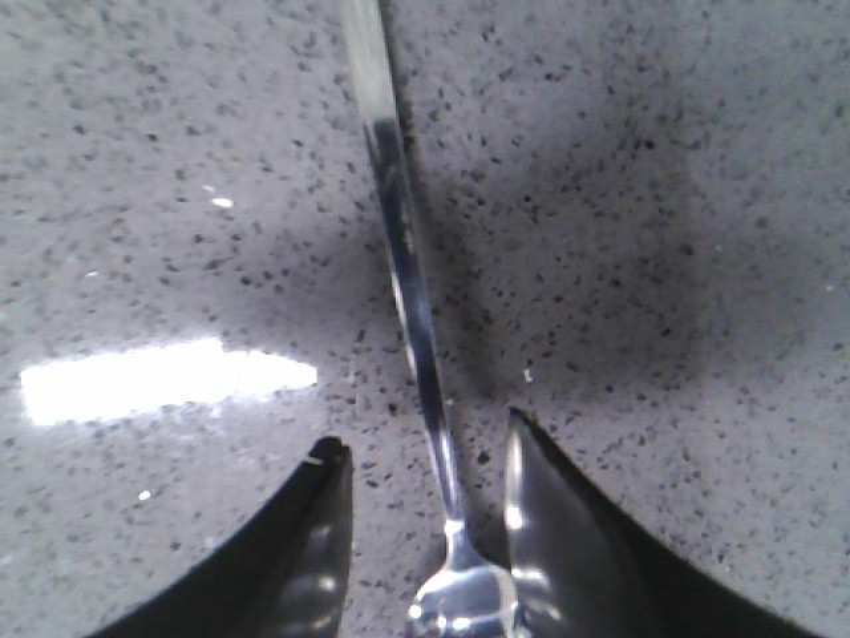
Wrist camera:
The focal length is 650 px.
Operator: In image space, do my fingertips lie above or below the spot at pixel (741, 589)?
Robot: Above.
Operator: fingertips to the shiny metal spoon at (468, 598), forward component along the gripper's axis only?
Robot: About 0.037 meters.
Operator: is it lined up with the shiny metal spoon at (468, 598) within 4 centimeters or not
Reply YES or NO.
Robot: NO
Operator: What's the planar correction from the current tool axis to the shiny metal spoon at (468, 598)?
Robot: Right 0.009 meters, down 0.062 meters.
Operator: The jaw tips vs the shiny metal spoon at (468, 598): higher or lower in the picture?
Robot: Higher.
